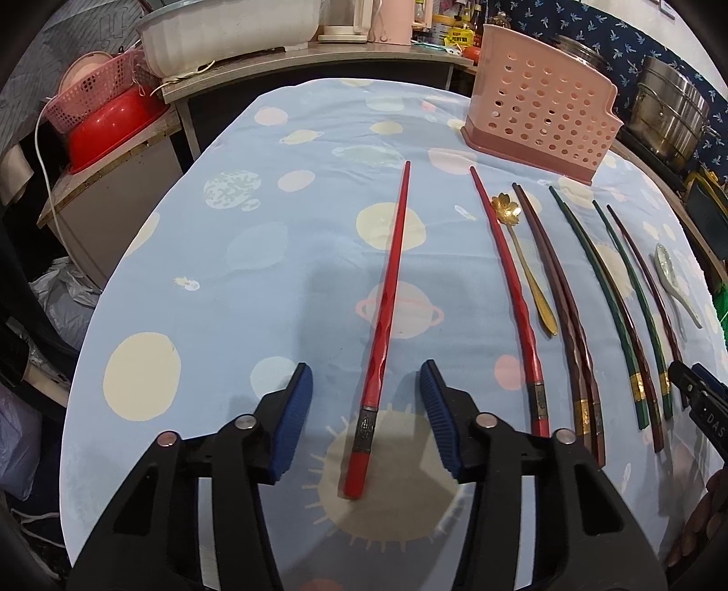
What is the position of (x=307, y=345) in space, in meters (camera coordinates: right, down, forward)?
(-0.027, 0.024, 0.133)

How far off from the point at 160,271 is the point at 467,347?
0.195 metres

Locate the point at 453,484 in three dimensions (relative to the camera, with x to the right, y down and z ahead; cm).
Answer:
(3.8, 8.1, 9.6)

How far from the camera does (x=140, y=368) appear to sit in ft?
0.375

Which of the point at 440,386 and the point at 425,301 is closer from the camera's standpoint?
the point at 440,386

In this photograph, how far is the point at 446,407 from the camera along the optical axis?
0.286 feet

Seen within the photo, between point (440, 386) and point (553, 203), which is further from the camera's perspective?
point (553, 203)

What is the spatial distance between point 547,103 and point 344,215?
242 millimetres

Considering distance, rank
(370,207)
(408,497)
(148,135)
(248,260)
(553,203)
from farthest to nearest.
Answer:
(148,135)
(553,203)
(370,207)
(248,260)
(408,497)

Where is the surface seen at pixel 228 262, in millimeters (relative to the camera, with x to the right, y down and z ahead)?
(-84, -21, 159)

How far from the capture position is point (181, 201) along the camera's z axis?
19.1cm

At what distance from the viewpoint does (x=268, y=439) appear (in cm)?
7.3

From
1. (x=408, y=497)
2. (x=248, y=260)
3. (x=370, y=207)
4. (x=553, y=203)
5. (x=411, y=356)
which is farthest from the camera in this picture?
(x=553, y=203)

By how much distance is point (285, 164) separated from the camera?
0.221 m

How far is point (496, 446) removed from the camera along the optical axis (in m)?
0.064

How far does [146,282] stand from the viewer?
0.476 feet

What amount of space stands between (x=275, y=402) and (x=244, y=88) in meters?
0.549

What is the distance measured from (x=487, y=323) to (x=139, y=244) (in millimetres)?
247

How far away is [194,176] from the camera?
8.40 inches

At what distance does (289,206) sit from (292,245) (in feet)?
0.131

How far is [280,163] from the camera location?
22.4cm

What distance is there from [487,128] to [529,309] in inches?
8.17

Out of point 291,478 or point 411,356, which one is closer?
point 291,478
